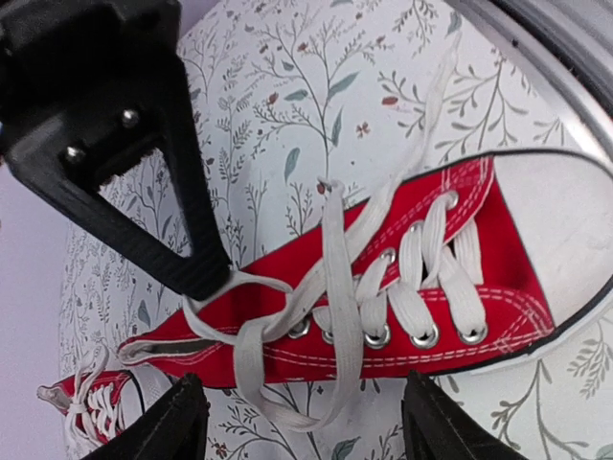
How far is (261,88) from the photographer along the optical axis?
0.890ft

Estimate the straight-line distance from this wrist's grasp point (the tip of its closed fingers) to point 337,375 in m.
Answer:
0.013

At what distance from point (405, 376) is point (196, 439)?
0.248 ft

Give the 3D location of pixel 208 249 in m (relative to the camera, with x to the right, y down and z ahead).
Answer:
(-0.031, 0.008, 0.104)

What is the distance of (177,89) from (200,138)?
0.226 m

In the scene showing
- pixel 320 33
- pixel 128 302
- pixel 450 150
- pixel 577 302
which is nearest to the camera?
pixel 577 302

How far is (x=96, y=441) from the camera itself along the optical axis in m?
0.199

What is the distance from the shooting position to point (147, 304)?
0.282 m

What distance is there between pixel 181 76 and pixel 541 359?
0.176 meters

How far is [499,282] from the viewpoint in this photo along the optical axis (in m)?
0.091

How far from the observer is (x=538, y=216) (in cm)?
8.7

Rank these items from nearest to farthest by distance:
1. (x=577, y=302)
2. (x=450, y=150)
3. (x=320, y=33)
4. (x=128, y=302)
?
(x=577, y=302), (x=450, y=150), (x=320, y=33), (x=128, y=302)

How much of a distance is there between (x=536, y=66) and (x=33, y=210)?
2.549 feet

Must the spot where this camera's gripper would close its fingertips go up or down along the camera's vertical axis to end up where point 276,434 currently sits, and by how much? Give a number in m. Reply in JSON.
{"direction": "down", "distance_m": 0.072}

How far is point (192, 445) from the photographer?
8.1 centimetres

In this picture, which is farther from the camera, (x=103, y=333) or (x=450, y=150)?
(x=103, y=333)

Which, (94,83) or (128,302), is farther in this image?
(128,302)

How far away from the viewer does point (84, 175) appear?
90mm

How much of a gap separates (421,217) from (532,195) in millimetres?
44

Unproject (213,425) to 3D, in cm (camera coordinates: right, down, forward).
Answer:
(-6.4, 14.1, 19.5)

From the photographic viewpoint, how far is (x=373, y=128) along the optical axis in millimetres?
189

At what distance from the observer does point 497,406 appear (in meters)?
0.109

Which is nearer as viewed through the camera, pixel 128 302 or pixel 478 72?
pixel 478 72

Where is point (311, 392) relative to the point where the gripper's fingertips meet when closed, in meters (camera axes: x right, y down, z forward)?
(0.004, 0.039, 0.069)

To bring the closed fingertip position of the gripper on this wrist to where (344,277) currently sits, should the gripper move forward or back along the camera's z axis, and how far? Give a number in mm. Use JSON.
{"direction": "forward", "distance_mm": 21}

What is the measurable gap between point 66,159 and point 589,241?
0.161m

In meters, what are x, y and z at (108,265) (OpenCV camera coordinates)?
(-0.249, 0.052, 0.365)
